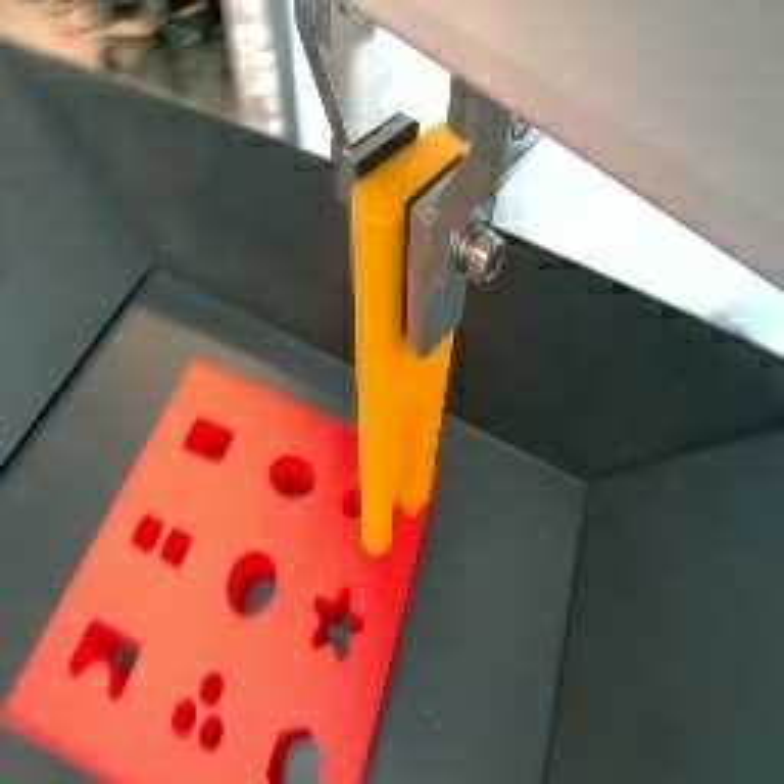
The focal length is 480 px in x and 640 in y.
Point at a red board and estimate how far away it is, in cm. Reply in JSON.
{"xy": [194, 638], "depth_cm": 32.9}
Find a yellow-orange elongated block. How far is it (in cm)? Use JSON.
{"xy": [402, 393], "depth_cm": 17.4}
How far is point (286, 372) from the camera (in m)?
0.485
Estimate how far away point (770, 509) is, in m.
0.324
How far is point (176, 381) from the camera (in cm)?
47.4
